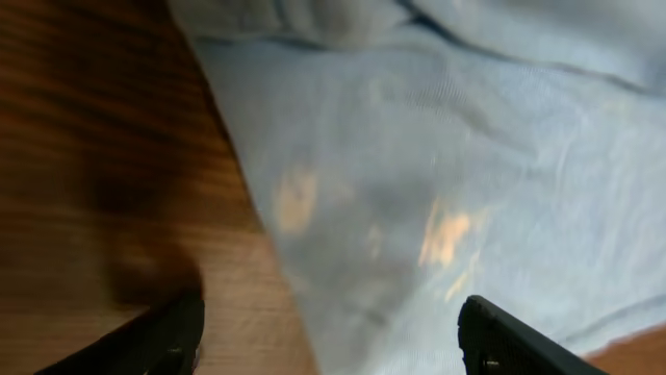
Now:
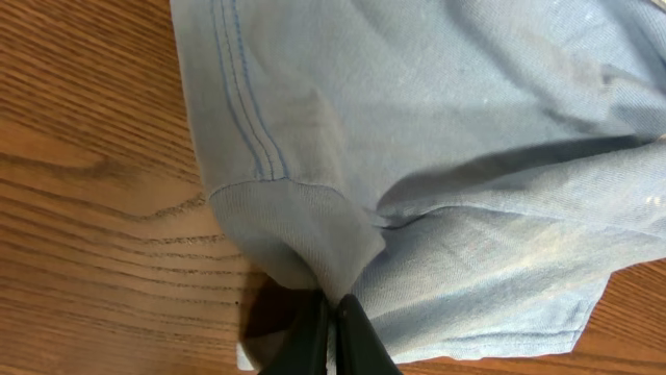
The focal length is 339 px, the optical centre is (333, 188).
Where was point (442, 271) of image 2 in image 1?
out of view
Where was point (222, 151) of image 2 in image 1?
out of view
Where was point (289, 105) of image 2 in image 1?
out of view
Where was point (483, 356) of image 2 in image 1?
out of view
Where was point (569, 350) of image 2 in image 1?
out of view
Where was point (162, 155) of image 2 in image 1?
out of view
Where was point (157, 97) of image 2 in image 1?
out of view
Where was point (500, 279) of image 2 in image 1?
out of view
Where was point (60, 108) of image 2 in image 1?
out of view
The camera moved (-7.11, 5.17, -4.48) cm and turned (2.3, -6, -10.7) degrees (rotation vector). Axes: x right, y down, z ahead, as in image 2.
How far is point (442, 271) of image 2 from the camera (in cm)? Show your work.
Match in image 1: out of view, so can't triangulate
Depth by eye ≈ 15.8 cm
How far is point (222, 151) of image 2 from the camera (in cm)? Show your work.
Match in image 1: out of view, so can't triangulate
Depth by eye ≈ 13.6 cm
